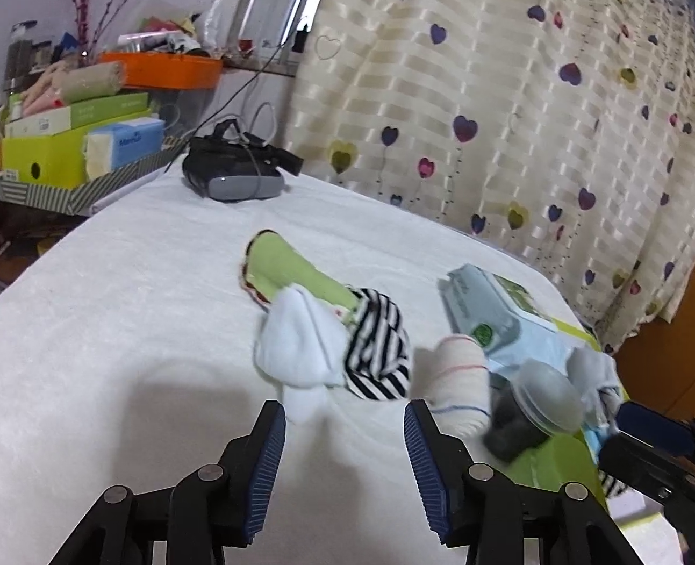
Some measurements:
[request] distance from camera to point (550, 422)?
[reply] Point (550, 422) sits about 18 centimeters away.
[request] which one is more distant the black headset at (230, 170) or the black-and-white striped sock at (379, 347)
[reply] the black headset
[request] How far are point (550, 422) and the green sock at (284, 272) from each other?
[reply] 22 centimeters or so.
[request] Please tell me the depth of the white sock at (297, 352) as seen from the camera.
[reply] Estimated at 18 centimeters.
[request] Find the distance between the green sock at (284, 272) and the camera.
[reply] Depth: 25 centimeters.
[request] Answer this for the image: point (249, 316) closer to the camera than the cream rolled sock at (457, 382)? Write 1 for yes and 0 for no.
[reply] 0
[request] Hey, which is nearer the camera, point (350, 394) or point (312, 374)?
[reply] That's point (312, 374).
